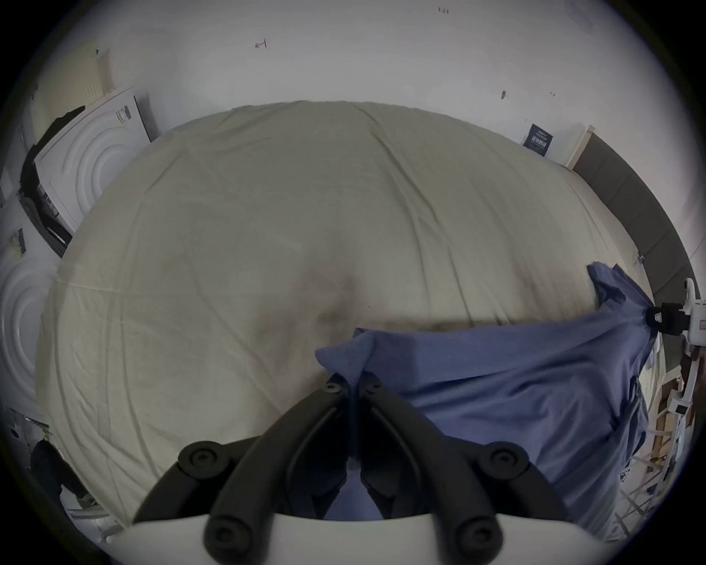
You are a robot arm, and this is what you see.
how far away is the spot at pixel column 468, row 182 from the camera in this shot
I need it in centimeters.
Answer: Roughly 27.9 cm from the viewpoint.
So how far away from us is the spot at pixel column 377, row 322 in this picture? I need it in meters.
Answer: The spot at pixel column 377, row 322 sits about 0.159 m away.
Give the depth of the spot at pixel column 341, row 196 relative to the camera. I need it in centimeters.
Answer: Roughly 22.7 cm from the viewpoint.
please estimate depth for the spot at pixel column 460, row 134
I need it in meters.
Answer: 0.422 m, roughly.
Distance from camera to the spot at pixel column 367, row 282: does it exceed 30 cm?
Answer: no
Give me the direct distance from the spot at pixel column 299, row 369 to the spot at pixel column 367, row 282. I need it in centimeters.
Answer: They're about 8.8 cm apart.
